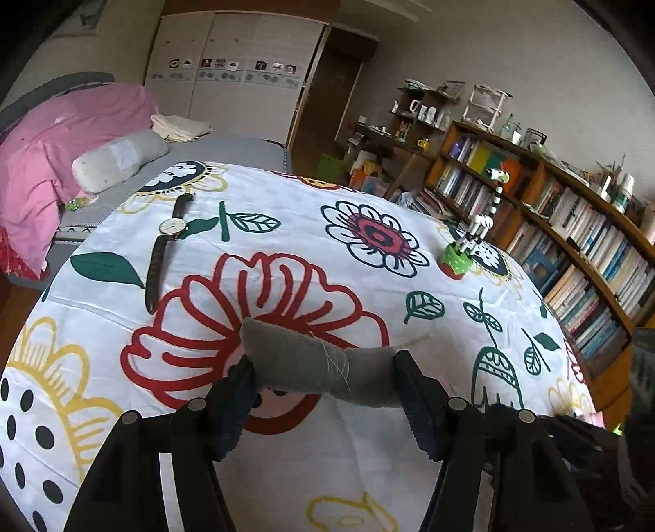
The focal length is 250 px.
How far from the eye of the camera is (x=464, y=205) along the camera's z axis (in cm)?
132.5

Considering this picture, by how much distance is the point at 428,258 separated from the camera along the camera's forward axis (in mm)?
331

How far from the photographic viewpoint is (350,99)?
158.99 inches

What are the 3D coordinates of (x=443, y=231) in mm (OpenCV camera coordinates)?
(205, -104, 416)

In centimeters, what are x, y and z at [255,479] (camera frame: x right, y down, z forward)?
(-4.1, 10.5, 10.6)

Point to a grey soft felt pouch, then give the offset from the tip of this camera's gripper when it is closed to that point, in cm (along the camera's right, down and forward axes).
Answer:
(319,361), offset (-0.4, -0.2, -2.1)

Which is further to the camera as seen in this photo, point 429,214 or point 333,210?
point 429,214

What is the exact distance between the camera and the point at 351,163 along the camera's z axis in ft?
8.563

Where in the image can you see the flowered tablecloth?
[285,245]

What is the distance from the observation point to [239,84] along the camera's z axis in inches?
89.05

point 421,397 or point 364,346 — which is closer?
point 421,397

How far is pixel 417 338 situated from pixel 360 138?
280.6 centimetres

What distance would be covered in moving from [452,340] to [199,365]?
0.739ft

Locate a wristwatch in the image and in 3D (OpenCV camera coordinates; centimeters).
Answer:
[172,227], at (-16.2, -6.3, 21.9)

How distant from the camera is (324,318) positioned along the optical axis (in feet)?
0.661

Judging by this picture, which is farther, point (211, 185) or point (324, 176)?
point (324, 176)

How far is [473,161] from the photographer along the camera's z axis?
1.255m

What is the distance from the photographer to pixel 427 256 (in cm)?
33.5

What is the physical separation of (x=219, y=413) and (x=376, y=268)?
0.756 feet

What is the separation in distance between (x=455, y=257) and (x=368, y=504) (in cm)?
29.7
